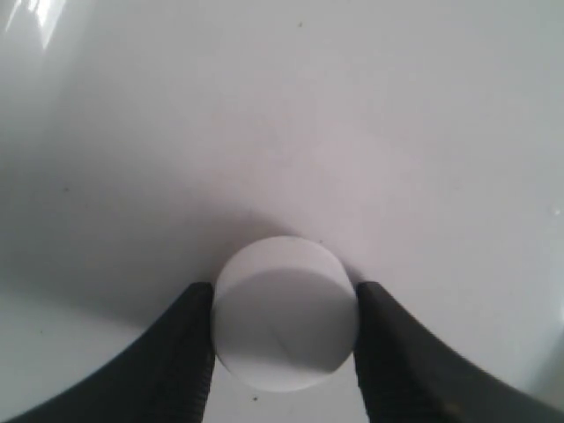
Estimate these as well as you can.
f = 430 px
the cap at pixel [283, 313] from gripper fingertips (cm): 2
